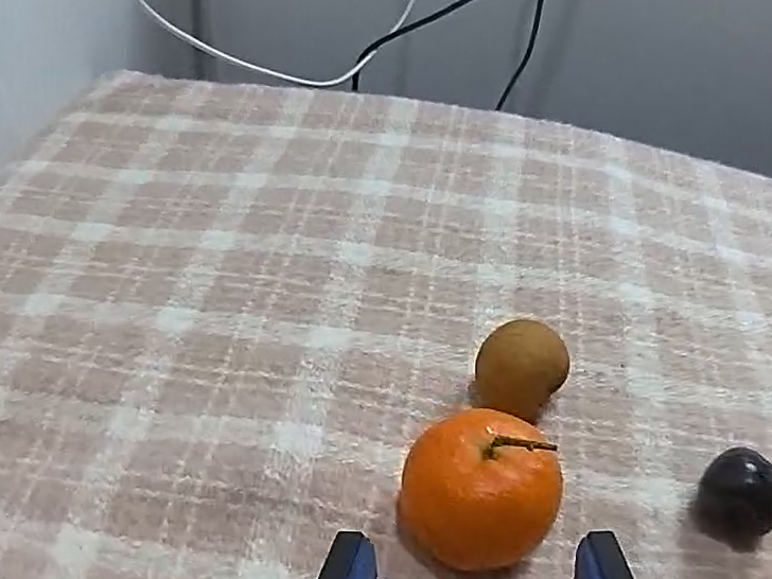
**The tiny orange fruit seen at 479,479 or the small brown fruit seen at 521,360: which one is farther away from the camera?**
The small brown fruit

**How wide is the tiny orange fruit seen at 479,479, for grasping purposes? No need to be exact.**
3 centimeters

